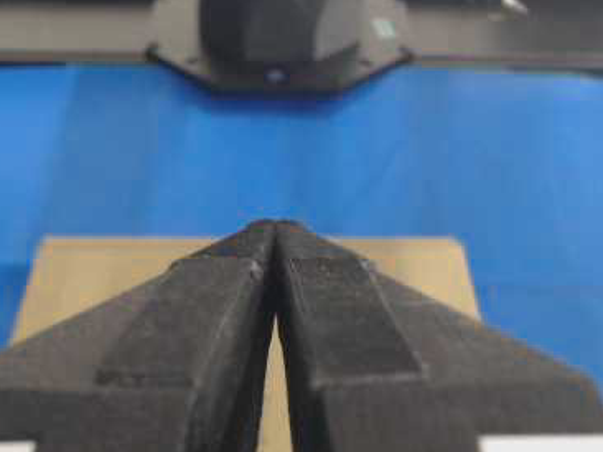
Range to the point at (71, 139)? Report lengths in centimeters. 73 centimetres
If you measured straight from the point at (435, 88) to the point at (486, 231) with a ruler, what would you get? Report lengths in centimeters. 20 centimetres
Which is at a greater distance from the camera, the point at (7, 51) or the point at (66, 172)? the point at (7, 51)
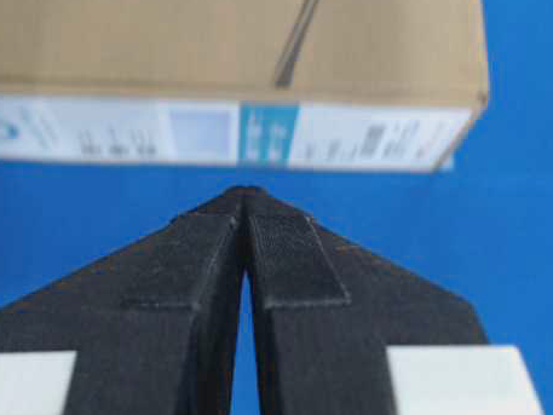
Range to the point at (541, 78)? Report lengths in centimeters. 37 centimetres
If you measured straight from the point at (91, 11) to the point at (280, 116) with a ruler, what would you get? Report lengths in centimeters. 8 centimetres
